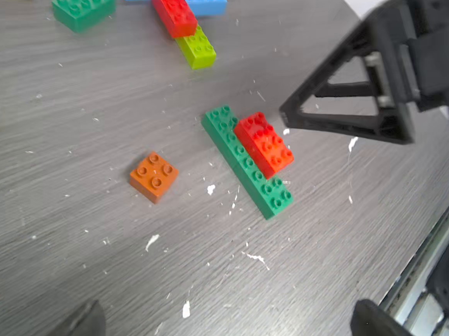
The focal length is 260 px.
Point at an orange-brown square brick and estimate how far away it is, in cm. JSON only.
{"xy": [152, 177], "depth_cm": 23.3}
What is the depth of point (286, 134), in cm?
34.4
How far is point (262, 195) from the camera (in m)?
0.27
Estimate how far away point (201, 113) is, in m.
0.31
